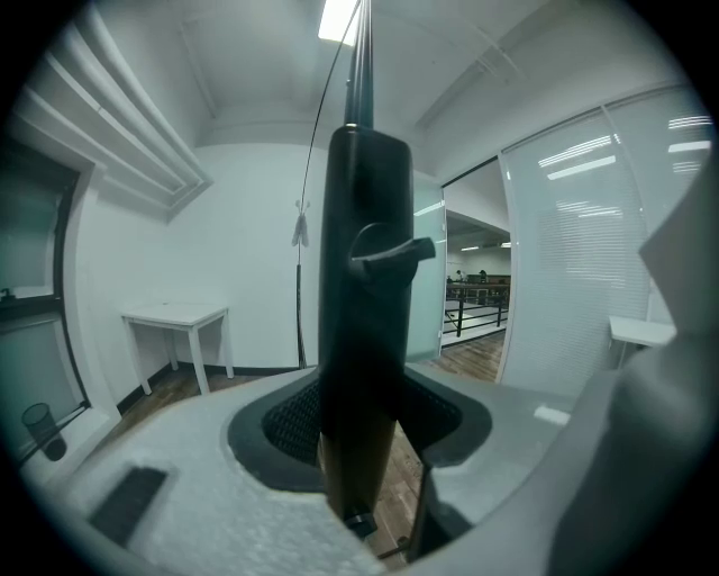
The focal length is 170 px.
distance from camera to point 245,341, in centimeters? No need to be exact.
150 cm.
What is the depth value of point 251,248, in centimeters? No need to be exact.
148 cm.
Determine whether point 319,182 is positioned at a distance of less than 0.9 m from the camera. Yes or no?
No.
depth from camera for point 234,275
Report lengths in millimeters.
1443 mm.
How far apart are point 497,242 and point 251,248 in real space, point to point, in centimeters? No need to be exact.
525 cm.
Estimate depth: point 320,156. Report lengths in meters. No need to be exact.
1.60 m.
